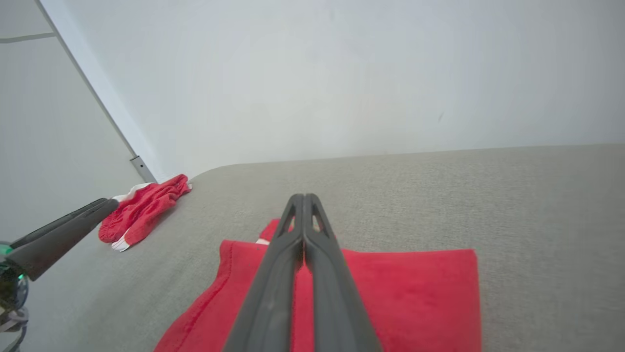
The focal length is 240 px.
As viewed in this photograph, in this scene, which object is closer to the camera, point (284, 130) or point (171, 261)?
point (171, 261)

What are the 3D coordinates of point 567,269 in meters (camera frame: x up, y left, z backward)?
(-0.064, -0.178, -0.157)

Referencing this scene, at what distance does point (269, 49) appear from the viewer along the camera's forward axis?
1.847 feet

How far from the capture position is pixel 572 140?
0.385 metres

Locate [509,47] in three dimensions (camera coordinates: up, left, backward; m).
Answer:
(0.204, -0.316, -0.366)

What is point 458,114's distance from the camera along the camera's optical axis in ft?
1.478

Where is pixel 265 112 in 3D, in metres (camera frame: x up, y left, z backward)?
(0.175, 0.123, -0.664)

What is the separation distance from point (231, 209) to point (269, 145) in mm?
375

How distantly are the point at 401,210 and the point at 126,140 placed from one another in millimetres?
1173

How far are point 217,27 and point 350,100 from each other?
390 millimetres

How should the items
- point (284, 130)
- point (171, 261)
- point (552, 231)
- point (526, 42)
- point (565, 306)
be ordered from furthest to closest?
point (284, 130)
point (526, 42)
point (171, 261)
point (552, 231)
point (565, 306)

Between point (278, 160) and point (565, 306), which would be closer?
point (565, 306)

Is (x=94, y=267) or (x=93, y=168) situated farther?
(x=93, y=168)

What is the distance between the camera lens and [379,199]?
284 millimetres

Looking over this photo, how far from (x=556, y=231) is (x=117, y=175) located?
1275mm

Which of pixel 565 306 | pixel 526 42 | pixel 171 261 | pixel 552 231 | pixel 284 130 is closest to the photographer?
pixel 565 306

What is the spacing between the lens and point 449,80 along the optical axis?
42.9 centimetres

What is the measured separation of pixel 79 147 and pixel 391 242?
115.6cm

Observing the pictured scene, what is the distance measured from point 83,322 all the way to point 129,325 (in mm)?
88

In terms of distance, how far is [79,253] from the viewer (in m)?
0.450

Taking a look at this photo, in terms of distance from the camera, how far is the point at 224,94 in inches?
27.59

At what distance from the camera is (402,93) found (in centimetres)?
47.7

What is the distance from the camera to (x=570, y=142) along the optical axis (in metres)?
0.388
